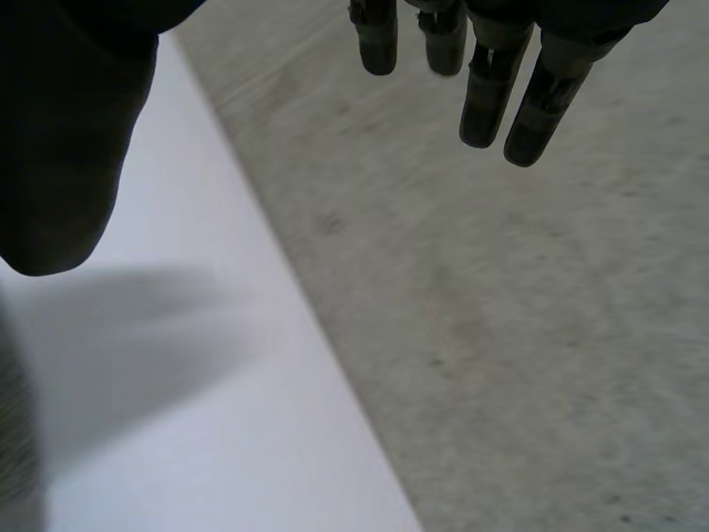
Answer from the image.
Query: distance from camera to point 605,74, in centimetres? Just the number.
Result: 45
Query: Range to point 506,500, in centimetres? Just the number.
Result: 49
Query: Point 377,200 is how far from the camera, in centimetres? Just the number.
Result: 51
